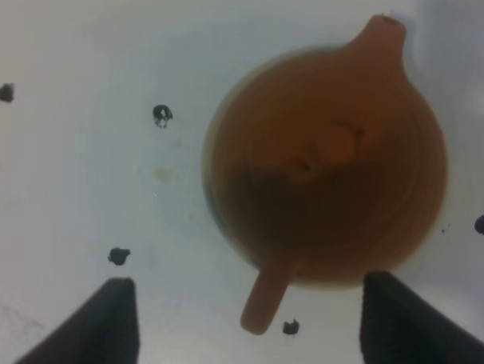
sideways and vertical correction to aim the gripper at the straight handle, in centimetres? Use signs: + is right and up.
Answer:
+0.9, -3.1
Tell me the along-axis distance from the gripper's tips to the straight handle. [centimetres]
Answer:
3.9
